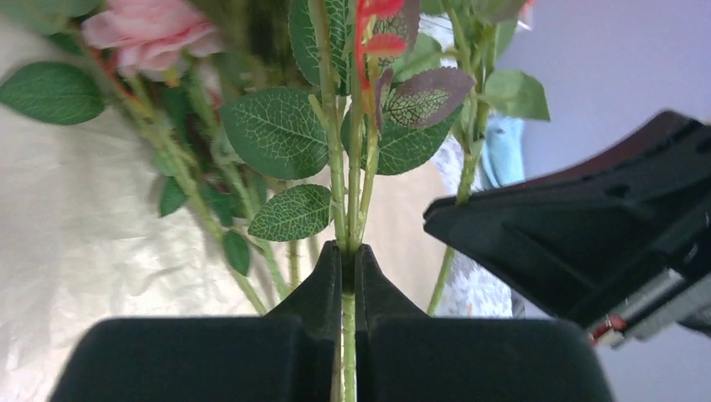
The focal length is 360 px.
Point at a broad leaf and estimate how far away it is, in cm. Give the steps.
Position in the image: (289, 219)
Edge pixels: (289, 188), (289, 240)
Span in the image = 240 − 188 = 52 px
Real span ≈ 2.1 cm
Distance from the camera = focal length × real span / span in the image = 360 × 2.1 / 52 = 14.5 cm
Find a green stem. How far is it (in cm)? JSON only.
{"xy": [339, 218], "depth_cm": 13.1}
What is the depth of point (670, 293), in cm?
14.7
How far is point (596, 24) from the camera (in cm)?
60.7
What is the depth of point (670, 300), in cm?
14.6
